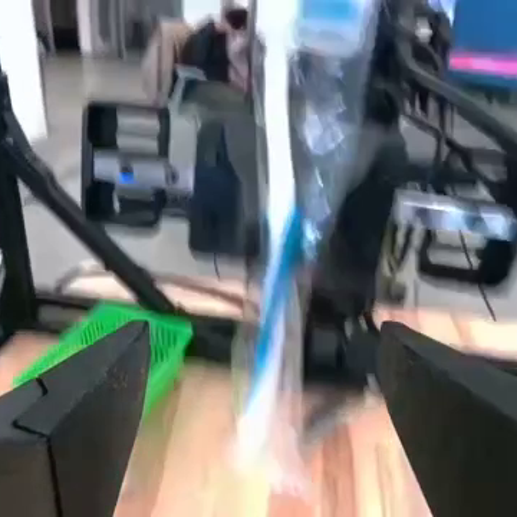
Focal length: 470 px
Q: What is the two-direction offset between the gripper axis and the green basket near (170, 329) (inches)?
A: 3 in left / 7 in down
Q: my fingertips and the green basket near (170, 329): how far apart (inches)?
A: roughly 16 in
